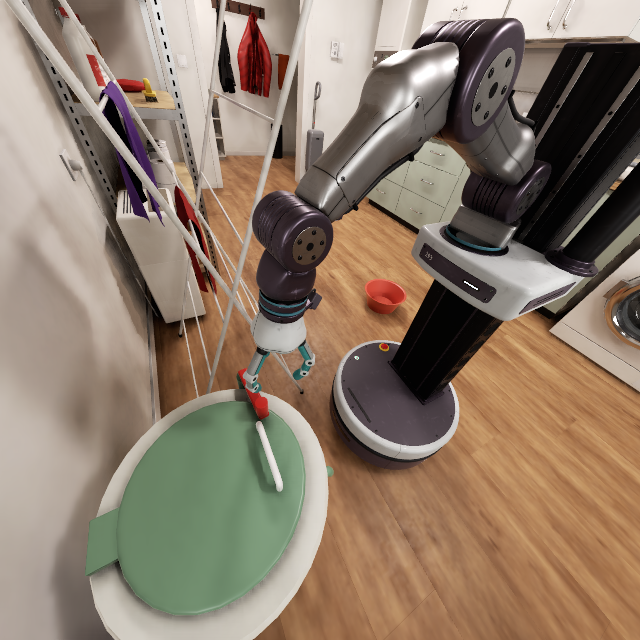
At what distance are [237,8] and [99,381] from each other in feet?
16.556

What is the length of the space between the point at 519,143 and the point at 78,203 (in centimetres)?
129.5

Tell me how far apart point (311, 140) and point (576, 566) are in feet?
12.849

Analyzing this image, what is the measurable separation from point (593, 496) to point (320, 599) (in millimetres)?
1178

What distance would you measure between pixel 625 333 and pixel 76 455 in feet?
7.879

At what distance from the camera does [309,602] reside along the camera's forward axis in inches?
29.09

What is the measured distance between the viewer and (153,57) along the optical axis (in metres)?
1.580

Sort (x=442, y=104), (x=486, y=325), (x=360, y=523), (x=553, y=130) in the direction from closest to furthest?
(x=442, y=104) → (x=553, y=130) → (x=486, y=325) → (x=360, y=523)

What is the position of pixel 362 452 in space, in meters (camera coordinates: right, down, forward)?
(0.167, 0.521, 0.965)

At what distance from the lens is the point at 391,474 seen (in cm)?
100.6

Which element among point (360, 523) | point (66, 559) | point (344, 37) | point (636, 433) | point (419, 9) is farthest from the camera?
point (344, 37)

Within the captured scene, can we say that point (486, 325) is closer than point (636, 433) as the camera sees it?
Yes

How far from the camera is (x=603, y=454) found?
115.8cm

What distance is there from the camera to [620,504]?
1014 mm

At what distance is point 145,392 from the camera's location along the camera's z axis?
1.010m

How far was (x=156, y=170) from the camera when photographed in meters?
1.298

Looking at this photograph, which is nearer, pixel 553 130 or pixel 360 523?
pixel 553 130

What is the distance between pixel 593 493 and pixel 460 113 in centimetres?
159.2

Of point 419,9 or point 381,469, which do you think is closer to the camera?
point 381,469

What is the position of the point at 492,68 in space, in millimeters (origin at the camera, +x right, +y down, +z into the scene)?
(152, -221, 216)

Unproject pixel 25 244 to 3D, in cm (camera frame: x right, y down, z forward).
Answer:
(-64.3, -16.5, 53.6)

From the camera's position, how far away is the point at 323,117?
3141 millimetres

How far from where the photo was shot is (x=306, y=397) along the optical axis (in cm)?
120.9
